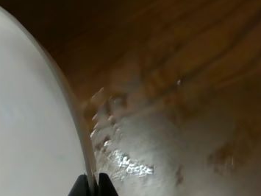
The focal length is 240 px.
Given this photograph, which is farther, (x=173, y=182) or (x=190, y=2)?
(x=173, y=182)

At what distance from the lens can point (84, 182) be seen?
0.269 ft

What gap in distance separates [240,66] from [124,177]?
0.151 meters

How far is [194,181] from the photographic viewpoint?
24.6cm

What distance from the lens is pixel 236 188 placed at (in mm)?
245

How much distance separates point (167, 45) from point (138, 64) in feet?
0.093

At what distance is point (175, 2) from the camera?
0.657ft

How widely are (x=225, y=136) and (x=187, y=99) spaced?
0.048 metres

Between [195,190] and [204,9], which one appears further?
[195,190]

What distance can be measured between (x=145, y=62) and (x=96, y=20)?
0.055m

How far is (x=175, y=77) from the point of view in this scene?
21.8 centimetres

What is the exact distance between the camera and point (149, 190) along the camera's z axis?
254 mm

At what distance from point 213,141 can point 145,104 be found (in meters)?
0.070

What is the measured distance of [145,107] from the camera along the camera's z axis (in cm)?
22.8

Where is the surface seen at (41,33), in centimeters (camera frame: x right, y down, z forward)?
(-8.2, -6.0, 21.3)

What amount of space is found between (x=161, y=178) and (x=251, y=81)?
0.398 ft

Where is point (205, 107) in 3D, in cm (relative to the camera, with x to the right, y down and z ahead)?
(6.5, 0.8, 22.4)

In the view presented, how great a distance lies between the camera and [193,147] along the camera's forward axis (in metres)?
0.236

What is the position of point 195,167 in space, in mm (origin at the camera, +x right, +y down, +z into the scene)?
(62, 67, 242)

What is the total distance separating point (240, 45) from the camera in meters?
0.207
